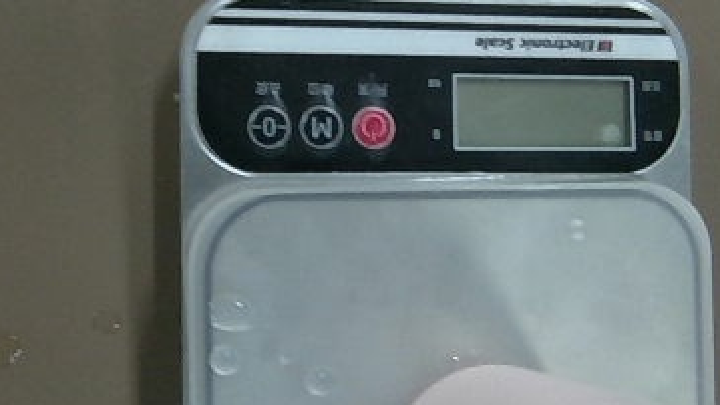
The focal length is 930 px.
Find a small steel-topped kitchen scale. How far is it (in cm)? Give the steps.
Position in the image: (436, 181)
Edges: (183, 297), (708, 291)
Size in the image = sqrt((708 - 183)^2 + (297 - 291)^2) = 525 px
Actual size ≈ 14.3 cm
Distance = focal length * actual size / size in the image = 930 * 14.3 / 525 = 25.3 cm
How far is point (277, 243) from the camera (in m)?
0.237
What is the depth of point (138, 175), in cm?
26.8
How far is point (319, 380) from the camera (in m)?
0.237
